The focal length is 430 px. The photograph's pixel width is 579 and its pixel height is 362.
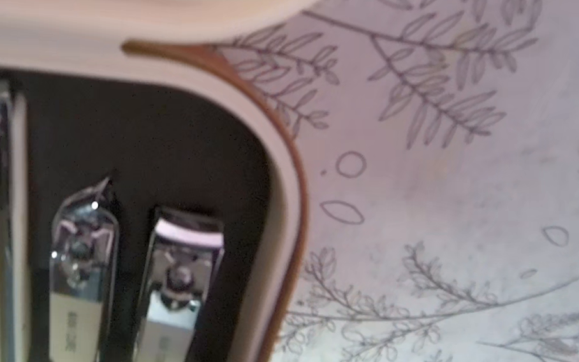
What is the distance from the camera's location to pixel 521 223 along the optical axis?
0.125 metres

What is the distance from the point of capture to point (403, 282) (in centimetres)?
12.3

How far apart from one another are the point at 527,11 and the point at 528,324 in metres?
0.084

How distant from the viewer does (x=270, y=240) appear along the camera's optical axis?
0.291ft

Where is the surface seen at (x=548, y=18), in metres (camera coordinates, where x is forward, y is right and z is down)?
(0.099, 0.046, -0.029)

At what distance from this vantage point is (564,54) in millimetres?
104

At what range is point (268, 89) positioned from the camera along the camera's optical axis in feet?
0.278

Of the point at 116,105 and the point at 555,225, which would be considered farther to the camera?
the point at 555,225

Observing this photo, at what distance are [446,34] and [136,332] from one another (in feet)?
0.270

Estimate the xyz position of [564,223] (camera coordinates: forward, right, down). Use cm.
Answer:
(12.9, 6.2, 0.9)

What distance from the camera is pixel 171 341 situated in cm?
9.0

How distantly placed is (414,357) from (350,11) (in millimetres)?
95

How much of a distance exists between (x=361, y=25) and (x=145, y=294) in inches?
2.50

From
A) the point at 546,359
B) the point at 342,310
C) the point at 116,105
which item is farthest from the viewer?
the point at 546,359

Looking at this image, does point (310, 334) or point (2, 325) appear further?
point (310, 334)

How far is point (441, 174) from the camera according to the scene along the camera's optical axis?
109 mm

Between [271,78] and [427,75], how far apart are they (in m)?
0.031

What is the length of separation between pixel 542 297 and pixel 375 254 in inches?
2.06

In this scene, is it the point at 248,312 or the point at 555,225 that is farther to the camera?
the point at 555,225

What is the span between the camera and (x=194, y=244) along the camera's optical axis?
8.2cm

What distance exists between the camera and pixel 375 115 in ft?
0.315

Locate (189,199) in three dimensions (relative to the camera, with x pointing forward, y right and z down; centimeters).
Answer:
(8.3, -2.0, 0.3)

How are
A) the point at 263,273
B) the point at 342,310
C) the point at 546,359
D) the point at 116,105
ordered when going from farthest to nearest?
the point at 546,359 → the point at 342,310 → the point at 263,273 → the point at 116,105
